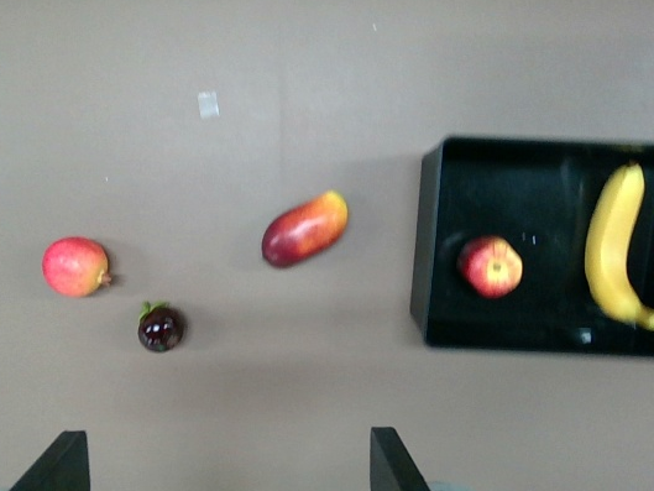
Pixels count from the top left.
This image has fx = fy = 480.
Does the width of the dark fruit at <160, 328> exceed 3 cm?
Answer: Yes.
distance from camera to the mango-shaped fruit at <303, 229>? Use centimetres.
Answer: 57.5 cm.
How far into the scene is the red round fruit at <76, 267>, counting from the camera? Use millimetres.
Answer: 586 mm.
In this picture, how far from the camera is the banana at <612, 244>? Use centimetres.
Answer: 57.3 cm.
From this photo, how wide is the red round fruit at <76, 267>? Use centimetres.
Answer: 8.1 cm.
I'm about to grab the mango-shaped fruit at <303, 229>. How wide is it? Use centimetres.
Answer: 6.3 cm.
